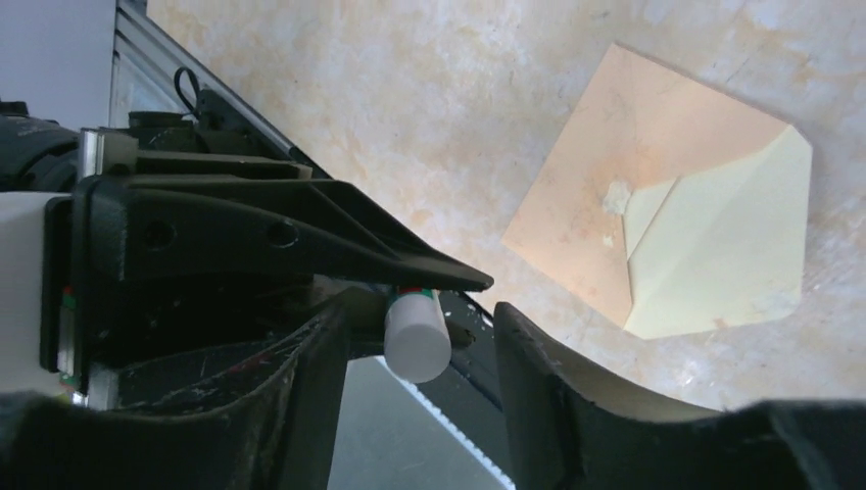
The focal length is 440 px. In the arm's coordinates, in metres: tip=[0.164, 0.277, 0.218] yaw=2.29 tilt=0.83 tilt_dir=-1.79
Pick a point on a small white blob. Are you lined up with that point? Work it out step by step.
Small white blob: at (615, 197)
Going straight down, the gripper lands at: (421, 308)
Gap right in the image ≈ 0.021 m
Gap up in the image ≈ 0.020 m
Image right, in the arm's axes = (cos(yaw), sin(yaw)) = (cos(2.29), sin(2.29)) = (-0.659, 0.752)
Image up, in the arm's axes = (-sin(yaw), cos(yaw)) = (-0.752, -0.659)
Move = gap right × image right + gap up × image up = 0.021 × (-0.659, 0.752) + 0.020 × (-0.752, -0.659) = (-0.029, 0.003) m
Goal = tip + move = (0.164, 0.277) + (-0.029, 0.003) = (0.135, 0.280) m
Distance to move = √((-0.029)² + 0.003²) = 0.029 m
Lined up (within 0.02 m)? 0.029 ≥ 0.02, so no
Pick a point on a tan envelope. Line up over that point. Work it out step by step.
Tan envelope: at (604, 174)
Going straight down, the gripper lands at: (421, 308)
Gap right in the image ≈ 0.013 m
Gap up in the image ≈ 0.035 m
Image right, in the arm's axes = (cos(yaw), sin(yaw)) = (cos(2.29), sin(2.29)) = (-0.659, 0.752)
Image up, in the arm's axes = (-sin(yaw), cos(yaw)) = (-0.752, -0.659)
Move = gap right × image right + gap up × image up = 0.013 × (-0.659, 0.752) + 0.035 × (-0.752, -0.659) = (-0.035, -0.013) m
Goal = tip + move = (0.164, 0.277) + (-0.035, -0.013) = (0.129, 0.264) m
Distance to move = √((-0.035)² + (-0.013)²) = 0.037 m
Lined up already (within 0.02 m)? 0.037 ≥ 0.02, so no
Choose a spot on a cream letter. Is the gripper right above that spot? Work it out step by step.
Cream letter: at (726, 246)
Going straight down, the gripper lands at: (421, 308)
Gap right in the image ≈ 0.090 m
Gap up in the image ≈ -0.006 m, after correcting for the viewing angle (in raw pixels, the point is above the landing spot)
Image right, in the arm's axes = (cos(yaw), sin(yaw)) = (cos(2.29), sin(2.29)) = (-0.659, 0.752)
Image up, in the arm's axes = (-sin(yaw), cos(yaw)) = (-0.752, -0.659)
Move = gap right × image right + gap up × image up = 0.090 × (-0.659, 0.752) + (-0.006) × (-0.752, -0.659) = (-0.055, 0.072) m
Goal = tip + move = (0.164, 0.277) + (-0.055, 0.072) = (0.109, 0.349) m
Distance to move = √((-0.055)² + 0.072²) = 0.091 m
Lined up (within 0.02 m)? 0.091 ≥ 0.02, so no
